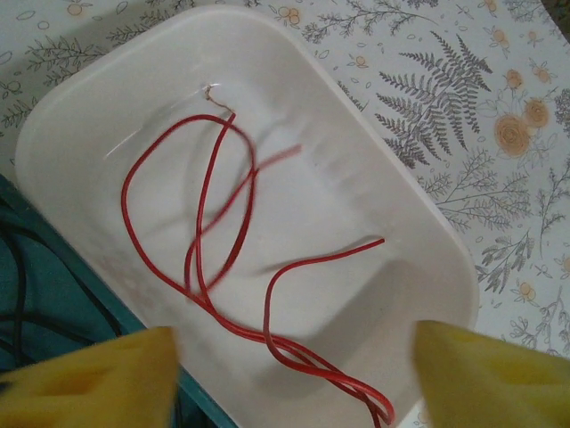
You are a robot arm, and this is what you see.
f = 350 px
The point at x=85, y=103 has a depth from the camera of 7 inches.
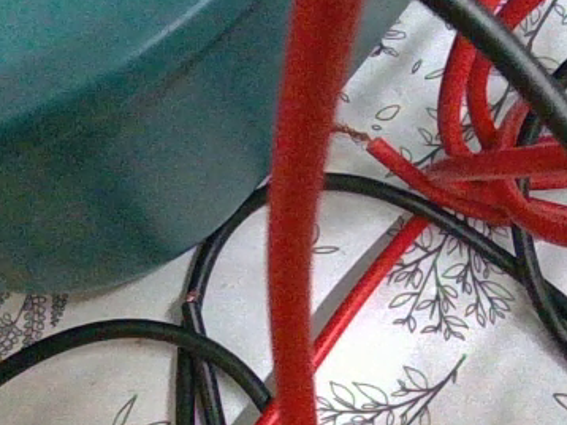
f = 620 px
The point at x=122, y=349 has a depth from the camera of 4 inches.
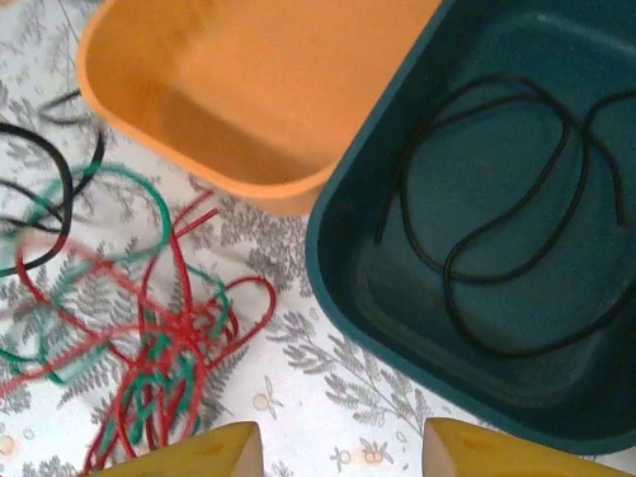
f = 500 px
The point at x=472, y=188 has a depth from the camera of 11 inches.
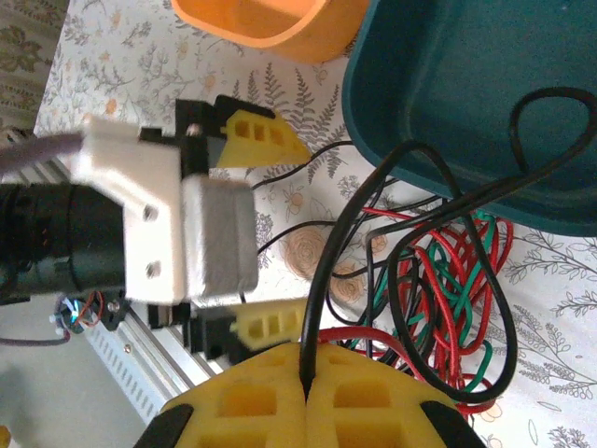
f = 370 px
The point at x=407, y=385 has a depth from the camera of 3 inches.
